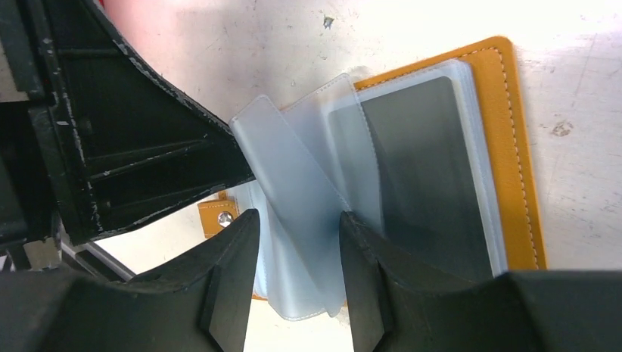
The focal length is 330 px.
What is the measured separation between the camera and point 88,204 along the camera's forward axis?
10.6 centimetres

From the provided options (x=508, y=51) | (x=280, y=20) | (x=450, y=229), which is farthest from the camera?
(x=280, y=20)

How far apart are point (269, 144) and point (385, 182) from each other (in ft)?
0.17

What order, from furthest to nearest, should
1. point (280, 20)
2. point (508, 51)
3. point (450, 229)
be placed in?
point (280, 20)
point (450, 229)
point (508, 51)

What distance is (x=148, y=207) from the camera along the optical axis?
12.8cm

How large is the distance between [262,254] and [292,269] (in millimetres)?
18

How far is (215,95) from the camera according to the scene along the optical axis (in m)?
0.19

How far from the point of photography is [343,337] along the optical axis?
17.8 centimetres

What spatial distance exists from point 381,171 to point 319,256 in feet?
0.16

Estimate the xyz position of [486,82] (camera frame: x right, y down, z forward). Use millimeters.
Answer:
(58, -31, 109)

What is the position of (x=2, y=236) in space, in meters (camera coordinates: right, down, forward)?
(-0.083, 0.016, 0.086)

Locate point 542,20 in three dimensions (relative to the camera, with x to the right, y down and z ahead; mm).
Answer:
(70, -47, 100)

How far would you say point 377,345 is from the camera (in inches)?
2.94

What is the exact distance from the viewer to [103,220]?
114 mm

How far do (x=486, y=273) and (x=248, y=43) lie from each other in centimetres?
14.7

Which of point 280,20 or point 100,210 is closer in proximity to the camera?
point 100,210

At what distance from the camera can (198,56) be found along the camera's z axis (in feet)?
0.61

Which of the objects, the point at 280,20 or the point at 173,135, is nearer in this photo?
the point at 173,135

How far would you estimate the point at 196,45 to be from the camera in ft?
0.61

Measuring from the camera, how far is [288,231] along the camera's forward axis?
0.490ft

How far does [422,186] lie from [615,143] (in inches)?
2.24

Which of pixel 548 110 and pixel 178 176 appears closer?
pixel 548 110

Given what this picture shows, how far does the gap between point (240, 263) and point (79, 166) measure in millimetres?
59
